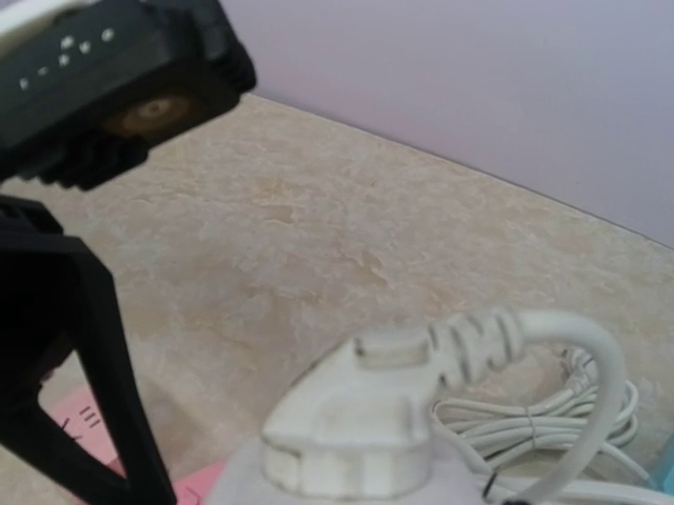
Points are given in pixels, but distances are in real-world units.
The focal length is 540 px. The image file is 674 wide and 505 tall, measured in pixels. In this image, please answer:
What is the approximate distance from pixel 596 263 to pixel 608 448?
0.223 metres

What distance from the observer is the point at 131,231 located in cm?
51.6

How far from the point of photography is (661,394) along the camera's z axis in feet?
1.283

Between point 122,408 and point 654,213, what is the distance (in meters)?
0.554

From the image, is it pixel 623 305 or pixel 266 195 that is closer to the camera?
pixel 623 305

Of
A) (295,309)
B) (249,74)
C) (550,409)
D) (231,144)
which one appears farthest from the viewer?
(231,144)

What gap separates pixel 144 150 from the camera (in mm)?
122

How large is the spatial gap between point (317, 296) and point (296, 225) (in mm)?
96

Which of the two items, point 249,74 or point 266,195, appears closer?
point 249,74

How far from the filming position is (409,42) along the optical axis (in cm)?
57.0

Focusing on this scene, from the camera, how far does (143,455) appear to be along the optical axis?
137 millimetres

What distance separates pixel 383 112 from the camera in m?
0.644

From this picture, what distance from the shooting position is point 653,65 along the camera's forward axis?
17.20 inches

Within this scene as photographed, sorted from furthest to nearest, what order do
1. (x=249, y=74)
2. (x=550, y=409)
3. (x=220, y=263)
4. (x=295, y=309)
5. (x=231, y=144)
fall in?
(x=231, y=144)
(x=220, y=263)
(x=295, y=309)
(x=550, y=409)
(x=249, y=74)

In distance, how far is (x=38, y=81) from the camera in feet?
0.300

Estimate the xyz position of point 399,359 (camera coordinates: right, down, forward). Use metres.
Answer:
(0.012, 0.019, 0.096)

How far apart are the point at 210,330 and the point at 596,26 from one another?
1.449ft

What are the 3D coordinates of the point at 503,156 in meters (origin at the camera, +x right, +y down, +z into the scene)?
(0.194, -0.109, 0.585)

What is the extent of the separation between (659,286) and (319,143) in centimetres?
41.0

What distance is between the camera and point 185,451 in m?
0.352

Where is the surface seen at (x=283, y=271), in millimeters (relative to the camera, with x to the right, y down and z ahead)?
(-43, 17, 482)

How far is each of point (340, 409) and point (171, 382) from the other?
0.330m
